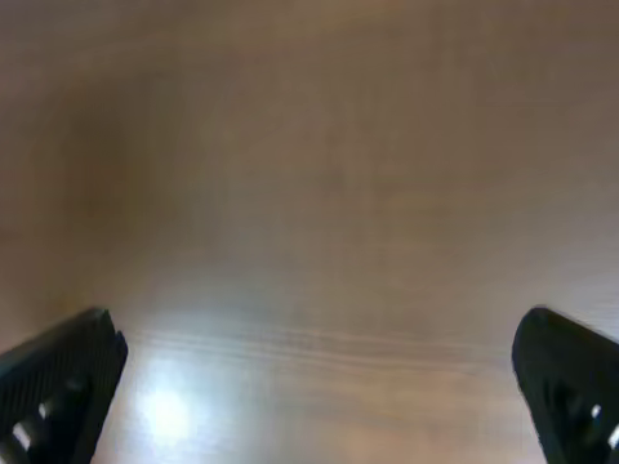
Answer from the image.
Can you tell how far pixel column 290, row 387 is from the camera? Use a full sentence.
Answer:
The scene depth at pixel column 290, row 387 is 15.3 inches.
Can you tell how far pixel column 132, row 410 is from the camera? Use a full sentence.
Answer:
The scene depth at pixel column 132, row 410 is 18.6 inches.
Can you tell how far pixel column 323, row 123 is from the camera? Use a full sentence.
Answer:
The scene depth at pixel column 323, row 123 is 13.2 inches.
